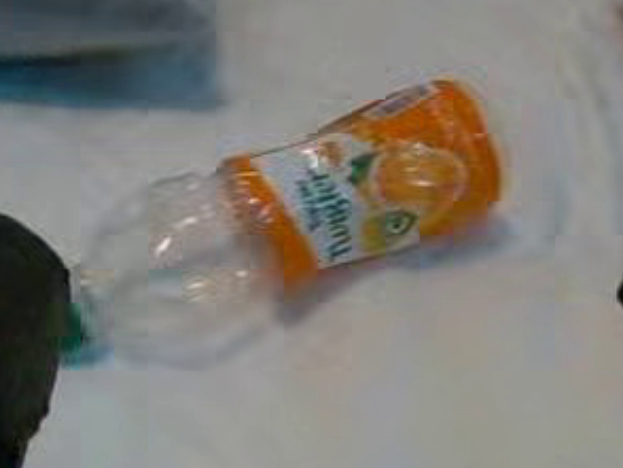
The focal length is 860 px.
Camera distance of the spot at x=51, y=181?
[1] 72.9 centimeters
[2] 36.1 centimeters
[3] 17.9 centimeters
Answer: 2
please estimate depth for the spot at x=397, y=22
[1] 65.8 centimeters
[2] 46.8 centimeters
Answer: 2
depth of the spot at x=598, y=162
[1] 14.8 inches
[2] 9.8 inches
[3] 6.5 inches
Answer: 1
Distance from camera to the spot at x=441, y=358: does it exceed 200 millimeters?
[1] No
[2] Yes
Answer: 2
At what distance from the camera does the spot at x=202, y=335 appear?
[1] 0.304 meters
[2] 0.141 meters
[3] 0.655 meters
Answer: 1
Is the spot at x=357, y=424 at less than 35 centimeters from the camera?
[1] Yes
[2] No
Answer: 1
